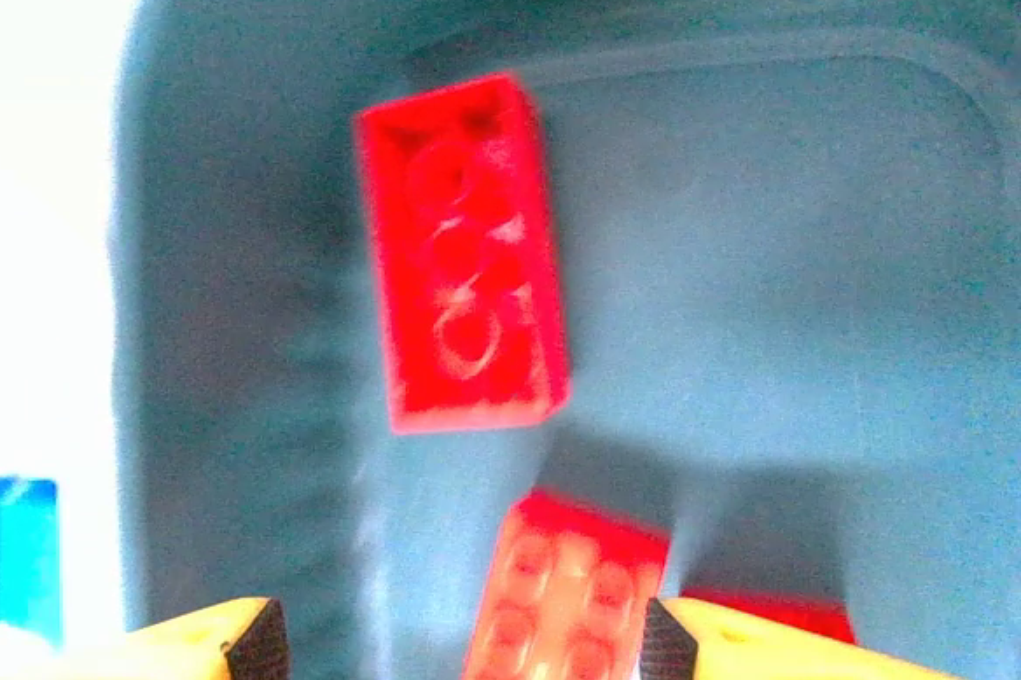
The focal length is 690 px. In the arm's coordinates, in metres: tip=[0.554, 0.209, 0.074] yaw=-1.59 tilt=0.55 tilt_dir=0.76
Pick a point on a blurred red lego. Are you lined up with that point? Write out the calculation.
Blurred red lego: pixel (558, 645)
Going straight down, the gripper lands at: (555, 538)
Offset right in the image ≈ 0.001 m
Offset up in the image ≈ -0.021 m
Image right, in the arm's axes = (cos(yaw), sin(yaw)) = (cos(-1.59), sin(-1.59)) = (-0.019, -1.000)
Image up, in the arm's axes = (-sin(yaw), cos(yaw)) = (1.000, -0.019)
Move = offset right × image right + offset up × image up = 0.001 × (-0.019, -1.000) + (-0.021) × (1.000, -0.019) = (-0.021, -0.001) m
Goal = tip + move = (0.554, 0.209) + (-0.021, -0.001) = (0.533, 0.208) m
Distance to move = √((-0.021)² + (-0.001)²) = 0.021 m
Lined up (within 0.02 m)? 0.021 ≥ 0.02, so no
